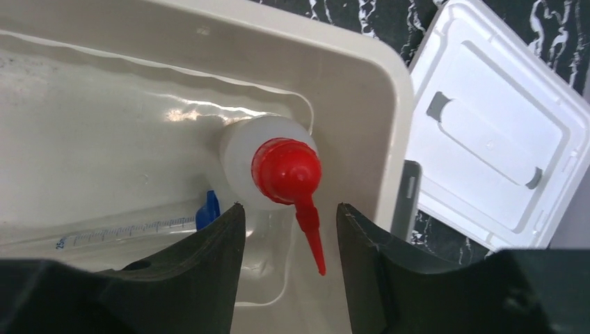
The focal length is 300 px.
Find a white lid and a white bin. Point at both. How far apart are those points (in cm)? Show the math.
White lid: pixel (498, 144), depth: about 35.9 cm
White bin: pixel (131, 74), depth: about 24.0 cm
Difference across the image: about 37.8 cm
Depth difference = 35.9 - 24.0 = 11.9 cm
Straight-line distance = sqrt(difference across the image^2 + depth difference^2) = sqrt(37.8^2 + 11.9^2) = 39.6 cm
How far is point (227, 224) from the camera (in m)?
0.11
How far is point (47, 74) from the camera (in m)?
0.22
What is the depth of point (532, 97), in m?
0.36
